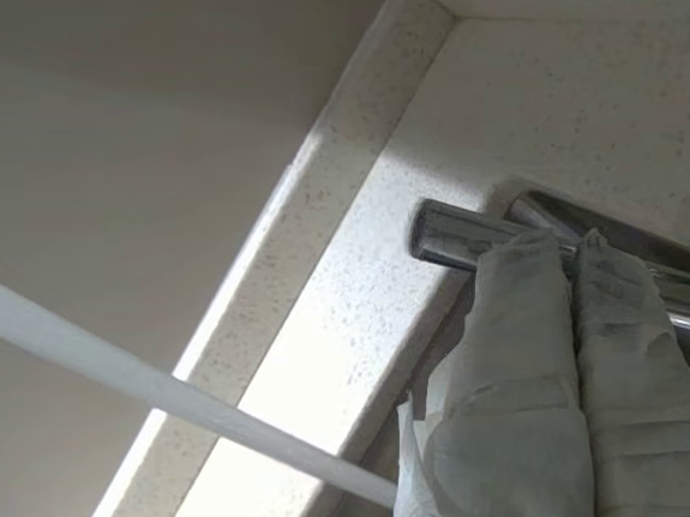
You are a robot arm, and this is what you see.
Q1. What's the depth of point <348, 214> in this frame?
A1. About 21.5 inches from the camera.

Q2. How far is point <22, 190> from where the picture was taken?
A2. The camera is 19.7 inches from point <22, 190>.

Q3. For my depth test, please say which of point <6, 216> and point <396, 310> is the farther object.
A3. Point <6, 216>, I'd say.

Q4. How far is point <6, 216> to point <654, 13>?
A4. Best guess: 15.1 inches.

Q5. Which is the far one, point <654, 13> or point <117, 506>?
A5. It would be point <117, 506>.

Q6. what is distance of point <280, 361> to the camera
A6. Maybe 21.0 inches.

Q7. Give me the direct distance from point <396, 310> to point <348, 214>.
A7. Best guess: 5.2 inches.

